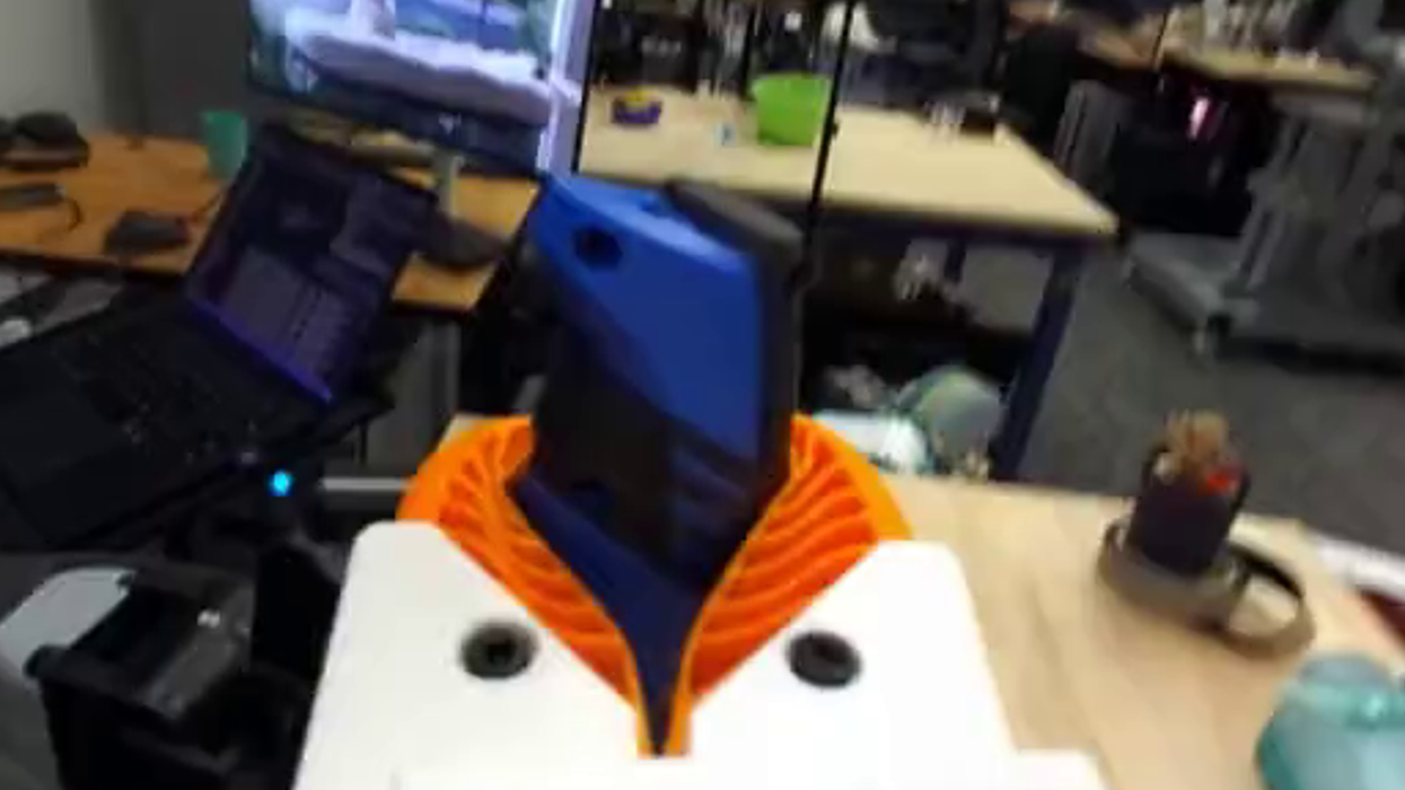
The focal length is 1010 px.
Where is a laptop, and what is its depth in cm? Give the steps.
Location: (171, 396)
Endpoints: (17, 501), (425, 189)
Size in the image = √((425 - 17)² + (501 - 189)²) = 514 px
Physical size ≈ 42.1 cm
Depth = focal length × physical size / size in the image = 1010 × 42.1 / 514 = 82.7 cm
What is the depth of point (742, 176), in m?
2.401
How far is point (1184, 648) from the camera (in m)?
0.745
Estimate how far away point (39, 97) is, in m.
2.948
